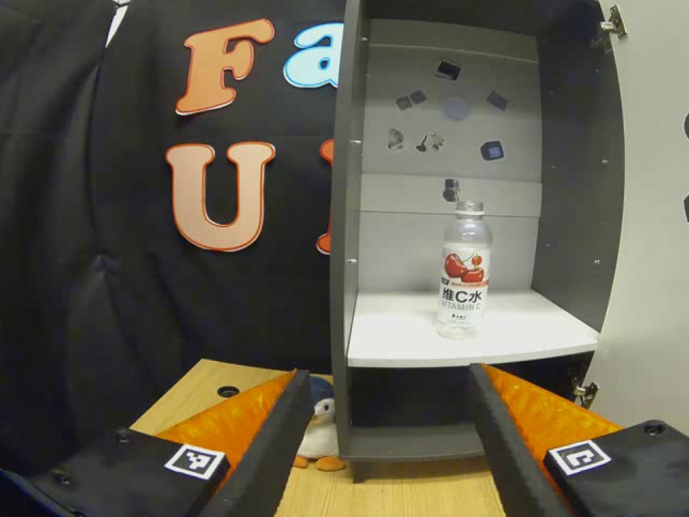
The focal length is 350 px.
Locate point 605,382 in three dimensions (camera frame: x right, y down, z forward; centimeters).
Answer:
(33.9, 20.9, 34.2)

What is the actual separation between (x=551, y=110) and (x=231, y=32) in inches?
35.56

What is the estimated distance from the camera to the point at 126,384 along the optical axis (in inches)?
35.12

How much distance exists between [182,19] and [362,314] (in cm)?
112.2

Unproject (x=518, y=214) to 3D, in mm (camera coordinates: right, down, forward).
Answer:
(341, -93, 616)

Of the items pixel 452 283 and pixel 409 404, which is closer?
pixel 452 283

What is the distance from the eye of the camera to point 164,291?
3.219 feet

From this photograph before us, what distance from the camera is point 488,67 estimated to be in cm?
55.8

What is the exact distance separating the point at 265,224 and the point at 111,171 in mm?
542

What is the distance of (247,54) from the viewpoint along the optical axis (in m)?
0.786

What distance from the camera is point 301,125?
0.805 m

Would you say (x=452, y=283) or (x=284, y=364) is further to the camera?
(x=284, y=364)

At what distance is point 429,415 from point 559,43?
824mm

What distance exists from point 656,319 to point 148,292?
3.947ft

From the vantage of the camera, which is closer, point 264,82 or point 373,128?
point 373,128

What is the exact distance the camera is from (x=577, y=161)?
45.7 centimetres

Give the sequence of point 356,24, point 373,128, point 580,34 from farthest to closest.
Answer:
point 373,128 > point 580,34 > point 356,24

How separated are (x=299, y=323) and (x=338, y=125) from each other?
70.2 centimetres

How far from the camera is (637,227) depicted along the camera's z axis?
0.312 meters

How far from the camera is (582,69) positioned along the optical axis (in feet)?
1.262

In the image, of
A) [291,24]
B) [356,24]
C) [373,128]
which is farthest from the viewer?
[291,24]

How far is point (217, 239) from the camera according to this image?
0.891m

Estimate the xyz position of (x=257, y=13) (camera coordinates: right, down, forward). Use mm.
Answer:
(-300, -805, 760)
